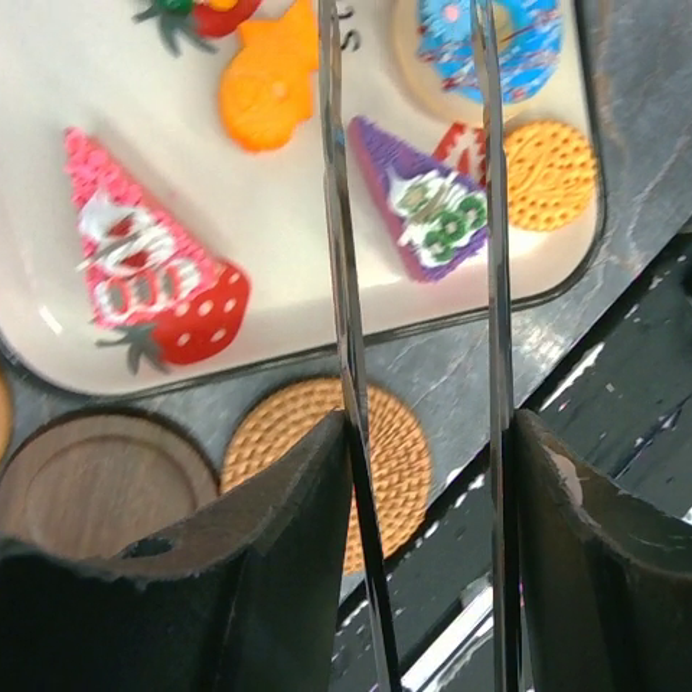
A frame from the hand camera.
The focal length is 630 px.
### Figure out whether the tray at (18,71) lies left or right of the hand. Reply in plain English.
From what I can see, left.

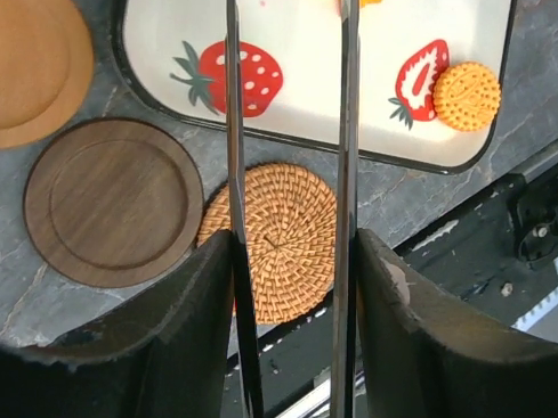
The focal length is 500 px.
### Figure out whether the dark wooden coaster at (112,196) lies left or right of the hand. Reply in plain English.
From what I can see, left.

